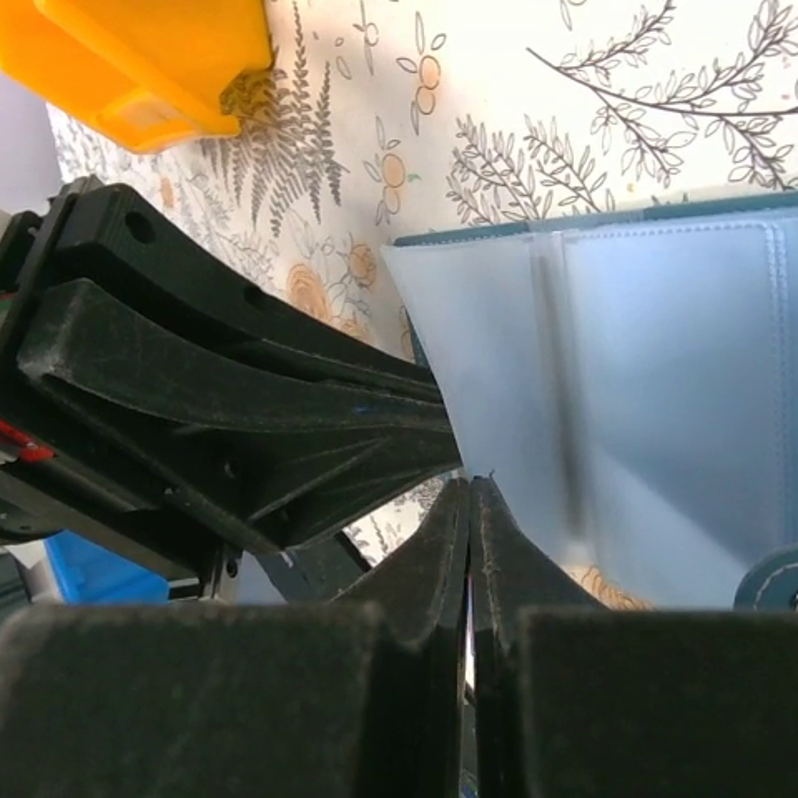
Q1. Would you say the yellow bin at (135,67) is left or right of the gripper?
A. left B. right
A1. A.

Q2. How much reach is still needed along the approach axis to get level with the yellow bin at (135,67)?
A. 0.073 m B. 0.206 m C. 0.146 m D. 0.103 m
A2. C.

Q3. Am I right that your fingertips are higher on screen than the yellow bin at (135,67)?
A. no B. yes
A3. A.

